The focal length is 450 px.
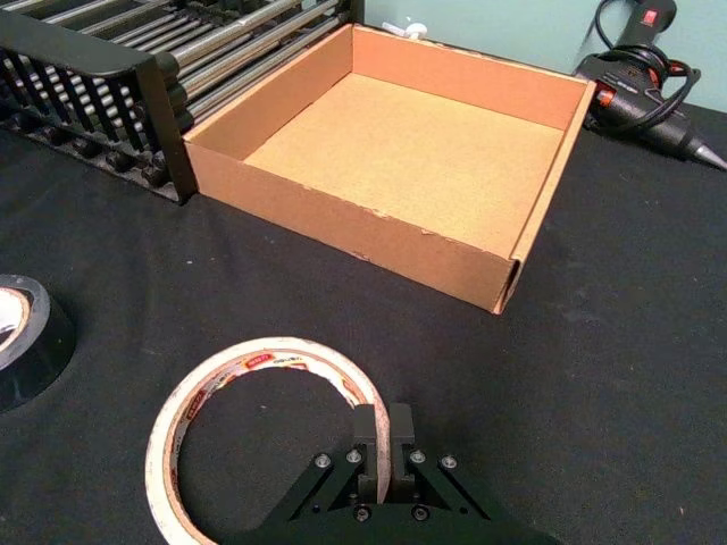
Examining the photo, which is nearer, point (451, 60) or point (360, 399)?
point (360, 399)

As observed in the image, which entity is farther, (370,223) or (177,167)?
(177,167)

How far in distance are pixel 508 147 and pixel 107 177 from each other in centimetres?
27.8

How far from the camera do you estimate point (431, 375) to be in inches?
7.99

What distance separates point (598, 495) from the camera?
6.68 inches

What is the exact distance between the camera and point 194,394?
18.6cm

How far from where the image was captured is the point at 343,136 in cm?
32.8

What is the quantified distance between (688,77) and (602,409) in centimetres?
25.6

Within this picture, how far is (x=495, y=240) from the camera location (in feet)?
0.853

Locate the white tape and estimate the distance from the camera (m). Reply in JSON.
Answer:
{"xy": [262, 427], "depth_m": 0.186}

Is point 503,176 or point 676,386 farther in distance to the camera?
point 503,176

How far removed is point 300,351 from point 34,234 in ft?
0.605

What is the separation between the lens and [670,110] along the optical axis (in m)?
0.302

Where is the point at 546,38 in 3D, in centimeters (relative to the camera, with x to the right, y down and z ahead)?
(16.5, -22.1, 40.5)

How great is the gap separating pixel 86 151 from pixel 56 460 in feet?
0.687

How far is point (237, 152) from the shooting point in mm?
299

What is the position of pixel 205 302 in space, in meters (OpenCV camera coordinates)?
(-0.082, 0.012, 0.228)

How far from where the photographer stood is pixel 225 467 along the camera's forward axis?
0.176 m
